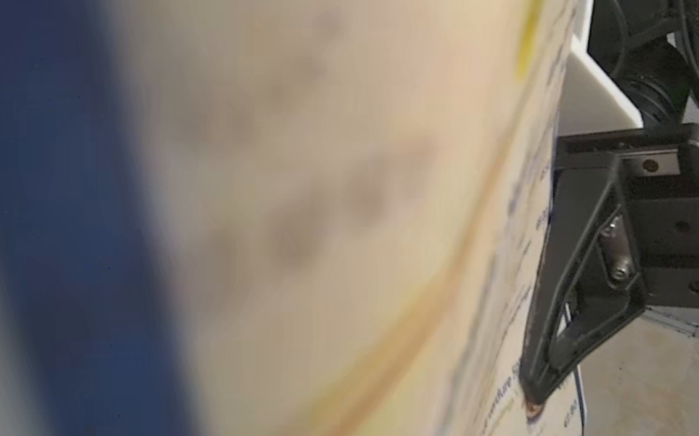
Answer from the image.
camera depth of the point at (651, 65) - 276 mm.
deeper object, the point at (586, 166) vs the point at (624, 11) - The point at (624, 11).
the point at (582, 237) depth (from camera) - 208 mm.
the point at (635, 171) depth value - 223 mm.
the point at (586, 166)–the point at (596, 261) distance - 34 mm.
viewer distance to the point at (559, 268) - 205 mm.
